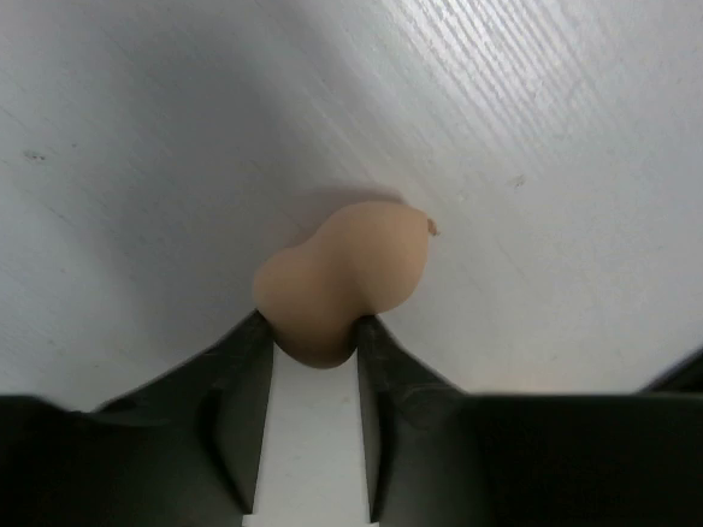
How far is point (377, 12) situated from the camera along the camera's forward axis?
121mm

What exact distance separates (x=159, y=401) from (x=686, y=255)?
17.1 cm

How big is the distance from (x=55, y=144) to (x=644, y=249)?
0.617ft

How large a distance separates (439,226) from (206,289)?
81mm

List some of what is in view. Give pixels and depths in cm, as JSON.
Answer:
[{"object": "peach sponge", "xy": [347, 276], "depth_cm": 12.7}]

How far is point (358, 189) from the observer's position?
0.145m

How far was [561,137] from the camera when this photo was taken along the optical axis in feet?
0.460

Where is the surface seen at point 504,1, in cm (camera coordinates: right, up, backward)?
(3.9, 6.7, -12.2)

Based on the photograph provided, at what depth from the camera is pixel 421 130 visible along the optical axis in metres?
0.137

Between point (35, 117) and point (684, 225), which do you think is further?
point (684, 225)

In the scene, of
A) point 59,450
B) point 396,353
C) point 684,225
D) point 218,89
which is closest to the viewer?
point 59,450

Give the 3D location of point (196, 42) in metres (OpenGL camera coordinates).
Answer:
(-0.041, 0.058, -0.122)

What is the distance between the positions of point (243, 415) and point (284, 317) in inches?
1.50

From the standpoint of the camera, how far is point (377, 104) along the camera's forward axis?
0.133 meters

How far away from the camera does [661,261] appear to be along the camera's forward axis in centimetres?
16.4

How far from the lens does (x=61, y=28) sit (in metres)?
0.118

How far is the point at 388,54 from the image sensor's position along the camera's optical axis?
4.97 inches

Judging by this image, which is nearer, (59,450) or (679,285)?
(59,450)
